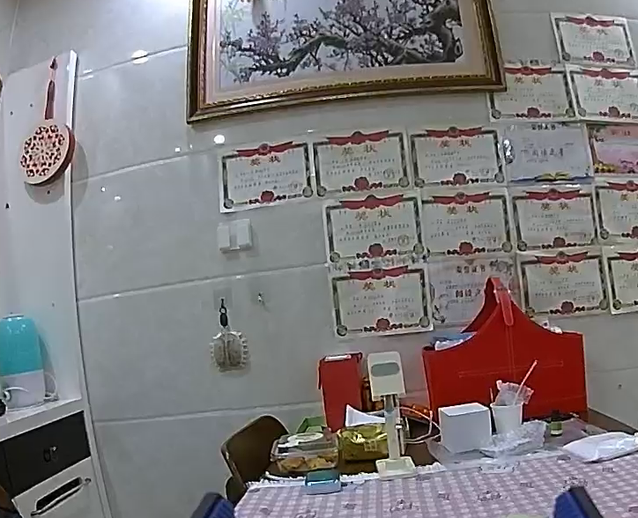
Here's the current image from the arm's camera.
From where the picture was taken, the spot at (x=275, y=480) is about 1.018m away.
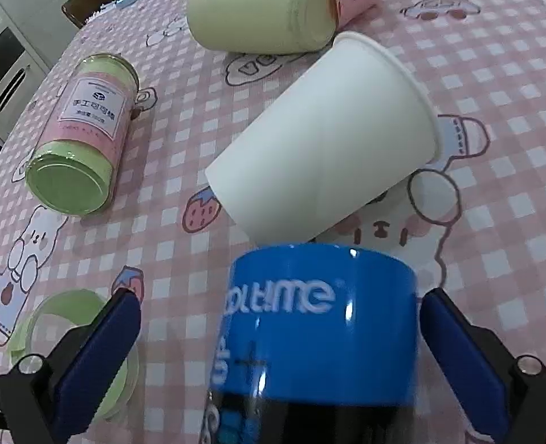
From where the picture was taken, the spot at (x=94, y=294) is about 0.164m away.
